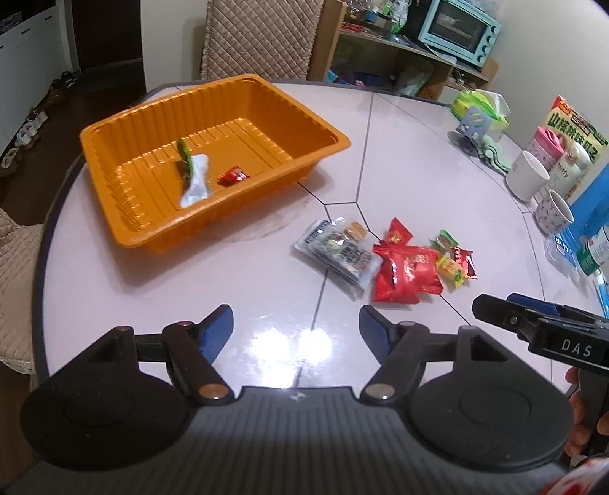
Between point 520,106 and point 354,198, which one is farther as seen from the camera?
point 520,106

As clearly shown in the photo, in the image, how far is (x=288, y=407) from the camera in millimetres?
55

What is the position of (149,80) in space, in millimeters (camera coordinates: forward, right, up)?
(1108, -740, 801)

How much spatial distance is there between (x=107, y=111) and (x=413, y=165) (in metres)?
2.085

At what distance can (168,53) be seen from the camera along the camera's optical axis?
3.358 feet

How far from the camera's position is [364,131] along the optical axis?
469mm

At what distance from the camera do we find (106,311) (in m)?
0.222

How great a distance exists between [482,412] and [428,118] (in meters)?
0.680

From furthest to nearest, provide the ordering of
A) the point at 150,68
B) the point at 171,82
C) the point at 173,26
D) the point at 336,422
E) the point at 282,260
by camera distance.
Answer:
the point at 171,82
the point at 150,68
the point at 173,26
the point at 282,260
the point at 336,422

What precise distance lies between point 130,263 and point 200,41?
124.6 centimetres

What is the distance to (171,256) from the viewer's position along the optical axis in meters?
0.269

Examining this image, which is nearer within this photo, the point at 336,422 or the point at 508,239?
the point at 336,422

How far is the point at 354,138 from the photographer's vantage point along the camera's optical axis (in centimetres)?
44.8

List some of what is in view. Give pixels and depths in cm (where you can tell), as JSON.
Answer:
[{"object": "small red candy", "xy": [233, 176]}, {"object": "orange tray", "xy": [327, 126], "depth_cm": 33.2}, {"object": "snack box", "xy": [574, 133]}, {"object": "silvery packet", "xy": [335, 259], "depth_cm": 27.5}, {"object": "pink cup", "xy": [544, 146]}, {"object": "green-and-white wrapper", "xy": [194, 178], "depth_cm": 29.2}]

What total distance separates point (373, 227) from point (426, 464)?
0.320m

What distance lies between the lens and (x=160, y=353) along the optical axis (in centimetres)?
8.4

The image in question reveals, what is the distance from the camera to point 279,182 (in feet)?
1.032

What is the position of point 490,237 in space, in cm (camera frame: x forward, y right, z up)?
(38.3, 31.4, 0.5)
